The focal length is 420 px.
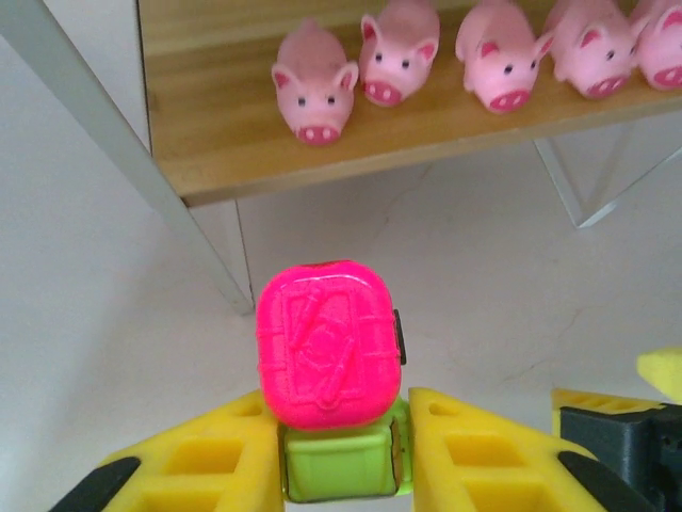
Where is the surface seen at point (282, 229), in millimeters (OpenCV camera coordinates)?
(-48, -21, 340)

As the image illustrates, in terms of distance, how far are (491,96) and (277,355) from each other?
153mm

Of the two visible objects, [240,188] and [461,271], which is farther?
[461,271]

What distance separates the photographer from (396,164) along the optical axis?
18.5 centimetres

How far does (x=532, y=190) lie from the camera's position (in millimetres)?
360

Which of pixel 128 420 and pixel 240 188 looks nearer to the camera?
pixel 240 188

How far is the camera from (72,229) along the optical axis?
334mm

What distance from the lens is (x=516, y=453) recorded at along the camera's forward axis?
66 millimetres

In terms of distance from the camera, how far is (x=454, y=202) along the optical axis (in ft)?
1.161

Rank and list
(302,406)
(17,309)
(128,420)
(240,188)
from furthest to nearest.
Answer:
(17,309), (128,420), (240,188), (302,406)

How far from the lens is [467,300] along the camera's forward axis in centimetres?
32.2

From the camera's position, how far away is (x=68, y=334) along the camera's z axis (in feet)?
0.998

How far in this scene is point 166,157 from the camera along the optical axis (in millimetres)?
174

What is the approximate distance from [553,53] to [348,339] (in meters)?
0.184

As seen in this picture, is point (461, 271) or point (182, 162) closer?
point (182, 162)

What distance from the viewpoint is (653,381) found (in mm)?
243

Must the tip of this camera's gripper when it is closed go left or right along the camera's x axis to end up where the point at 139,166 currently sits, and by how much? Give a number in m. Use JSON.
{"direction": "left", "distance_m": 0.069}

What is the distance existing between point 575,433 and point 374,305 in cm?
16.1

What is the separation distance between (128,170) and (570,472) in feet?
0.475

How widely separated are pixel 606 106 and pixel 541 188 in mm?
181

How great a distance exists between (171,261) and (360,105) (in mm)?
214

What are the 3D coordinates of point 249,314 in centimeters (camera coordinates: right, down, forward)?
(-6.9, 4.4, 31.4)

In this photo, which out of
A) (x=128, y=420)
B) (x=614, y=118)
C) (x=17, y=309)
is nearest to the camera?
(x=614, y=118)

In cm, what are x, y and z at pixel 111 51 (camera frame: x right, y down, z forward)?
(-22.4, -19.8, 40.3)

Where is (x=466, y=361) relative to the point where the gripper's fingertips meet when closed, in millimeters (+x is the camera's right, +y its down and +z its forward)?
(89, 42, 212)

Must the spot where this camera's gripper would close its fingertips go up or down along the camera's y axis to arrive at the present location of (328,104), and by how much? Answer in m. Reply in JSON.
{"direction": "up", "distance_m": 0.093}

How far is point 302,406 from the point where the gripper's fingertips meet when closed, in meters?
0.026
